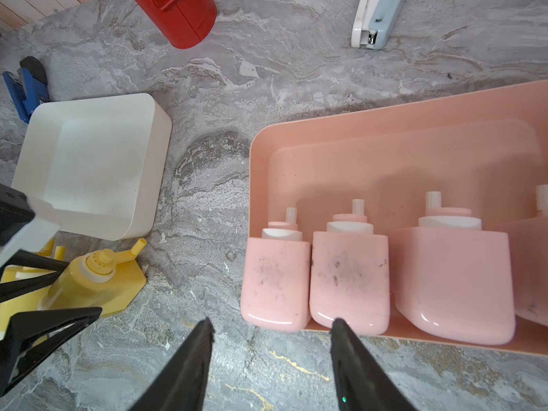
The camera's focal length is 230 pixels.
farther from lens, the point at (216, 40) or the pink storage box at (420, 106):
The point at (216, 40)
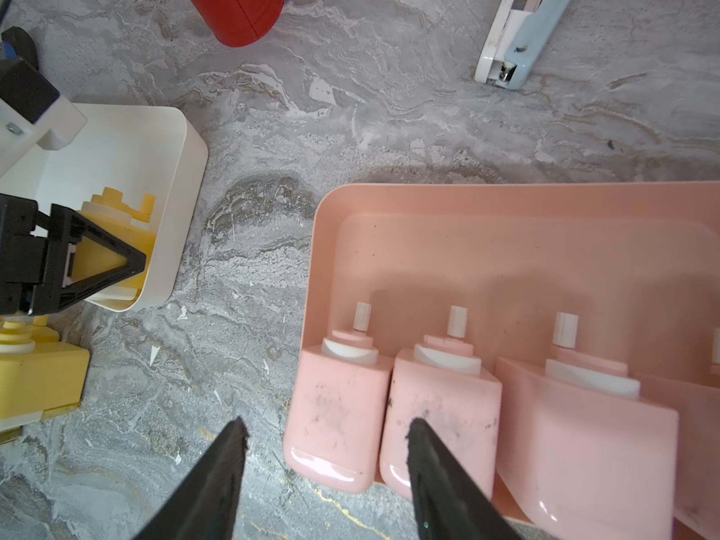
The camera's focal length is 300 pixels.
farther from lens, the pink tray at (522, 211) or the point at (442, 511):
The pink tray at (522, 211)
